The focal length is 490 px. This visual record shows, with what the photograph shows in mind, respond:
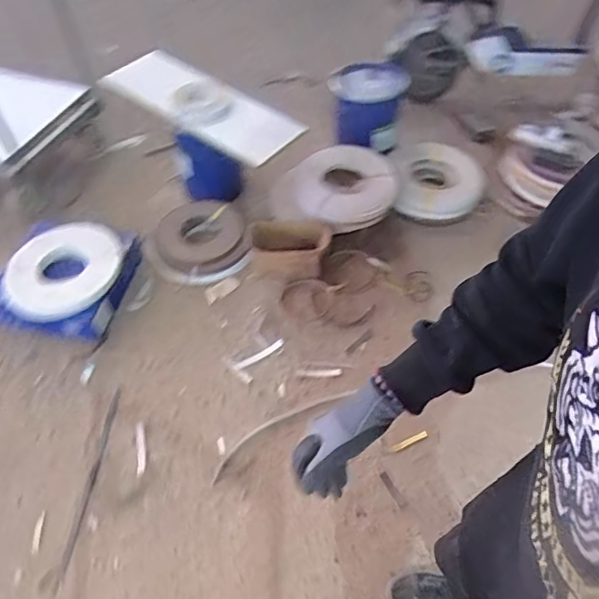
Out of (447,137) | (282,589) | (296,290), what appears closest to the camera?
(282,589)

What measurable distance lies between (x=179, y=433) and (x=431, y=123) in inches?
69.06

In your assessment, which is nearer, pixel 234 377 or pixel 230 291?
pixel 234 377

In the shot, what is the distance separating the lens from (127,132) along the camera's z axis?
8.382 feet

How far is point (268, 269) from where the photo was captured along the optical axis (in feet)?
6.376

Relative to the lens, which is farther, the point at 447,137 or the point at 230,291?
the point at 447,137

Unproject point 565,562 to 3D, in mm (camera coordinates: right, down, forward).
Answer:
(163, 161, 301)

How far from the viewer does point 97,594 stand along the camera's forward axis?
1.304m

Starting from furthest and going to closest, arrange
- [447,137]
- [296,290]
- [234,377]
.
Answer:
[447,137], [296,290], [234,377]

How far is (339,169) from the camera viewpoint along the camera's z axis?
2.066 m

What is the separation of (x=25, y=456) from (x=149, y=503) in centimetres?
47.3

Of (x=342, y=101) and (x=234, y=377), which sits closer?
(x=234, y=377)

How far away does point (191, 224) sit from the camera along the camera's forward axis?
208.3cm

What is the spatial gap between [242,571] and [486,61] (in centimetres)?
234.9

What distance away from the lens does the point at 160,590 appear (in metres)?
1.295

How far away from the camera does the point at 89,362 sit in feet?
5.682

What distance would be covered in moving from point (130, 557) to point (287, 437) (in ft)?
1.784

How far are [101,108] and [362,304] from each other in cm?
162.3

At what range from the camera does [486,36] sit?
7.481ft

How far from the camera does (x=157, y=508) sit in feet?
4.625

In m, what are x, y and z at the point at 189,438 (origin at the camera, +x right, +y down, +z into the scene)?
(-0.345, 0.436, 1.543)

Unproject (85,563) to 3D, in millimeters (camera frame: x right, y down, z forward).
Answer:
(-585, 723, 1347)

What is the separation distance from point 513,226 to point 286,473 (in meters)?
1.340
